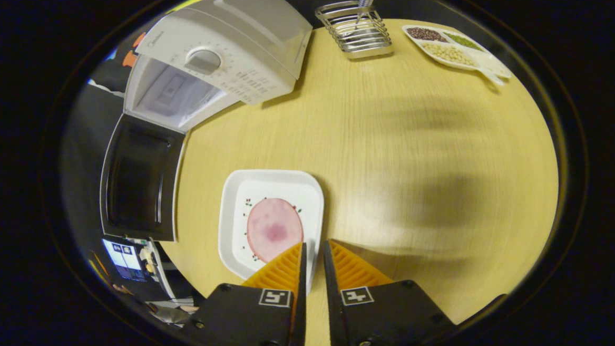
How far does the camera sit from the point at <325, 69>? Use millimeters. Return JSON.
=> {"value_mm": 201}
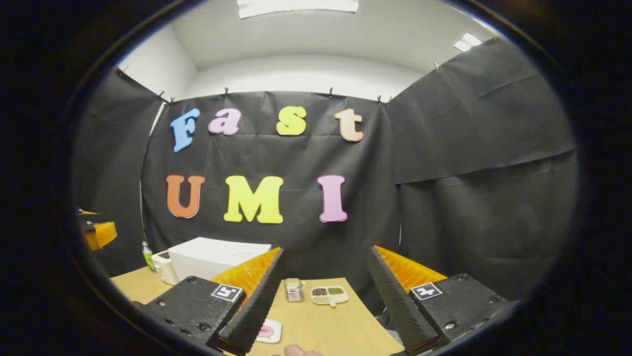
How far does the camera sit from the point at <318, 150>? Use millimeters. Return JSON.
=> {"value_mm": 1047}
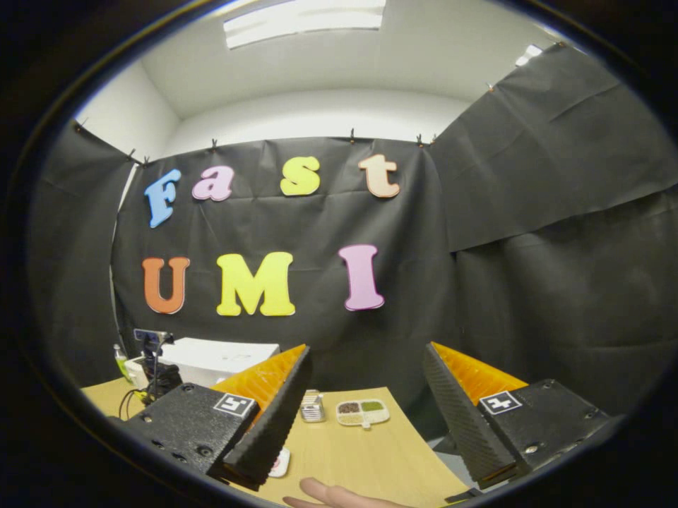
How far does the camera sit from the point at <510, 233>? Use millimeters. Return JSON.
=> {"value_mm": 627}
